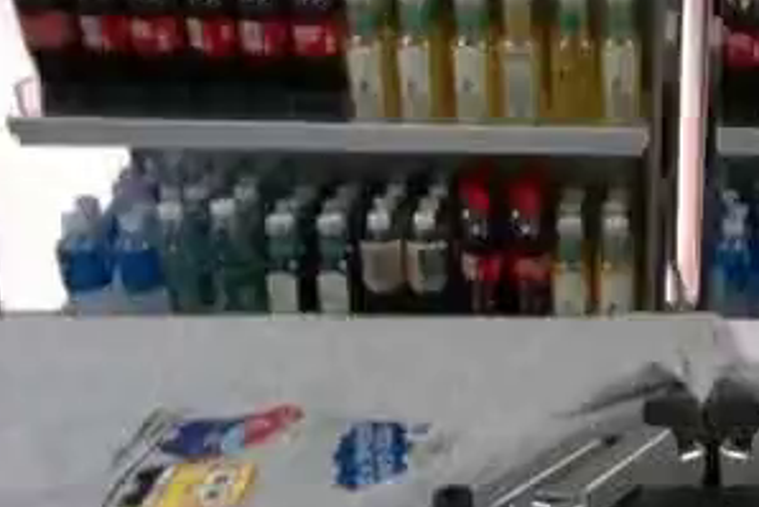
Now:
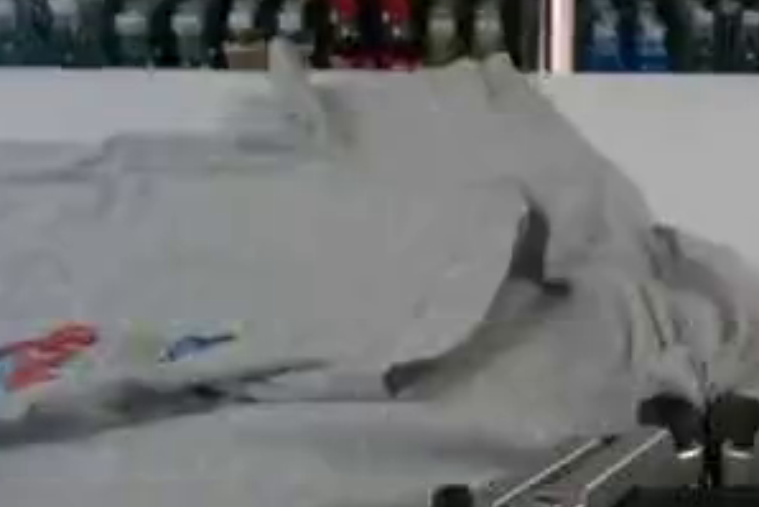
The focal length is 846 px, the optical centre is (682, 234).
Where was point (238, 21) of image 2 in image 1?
[377, 220]
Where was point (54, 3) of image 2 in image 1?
[216, 206]
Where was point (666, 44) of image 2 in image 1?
out of view
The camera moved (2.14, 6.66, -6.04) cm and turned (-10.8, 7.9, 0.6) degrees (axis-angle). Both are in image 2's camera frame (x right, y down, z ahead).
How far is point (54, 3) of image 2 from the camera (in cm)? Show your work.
In image 1: (216, 206)
Lens distortion: too large to triangulate
Depth by eye ≈ 116.3 cm
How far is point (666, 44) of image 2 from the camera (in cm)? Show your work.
In image 1: out of view, so can't triangulate
Depth by eye ≈ 139.8 cm
